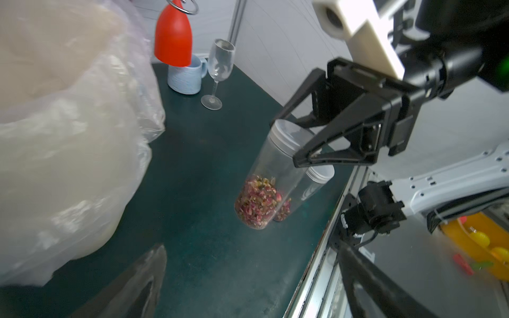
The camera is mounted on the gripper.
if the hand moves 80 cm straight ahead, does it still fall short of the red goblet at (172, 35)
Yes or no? No
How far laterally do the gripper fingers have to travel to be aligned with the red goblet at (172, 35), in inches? About 6 in to the left.
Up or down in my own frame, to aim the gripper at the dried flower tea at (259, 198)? To aim directly at the dried flower tea at (259, 198), the end effector must shift, in its own frame, down.
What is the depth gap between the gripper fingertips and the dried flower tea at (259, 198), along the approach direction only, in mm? The dried flower tea at (259, 198) is 99 mm ahead.
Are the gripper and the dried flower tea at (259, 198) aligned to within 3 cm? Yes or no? No
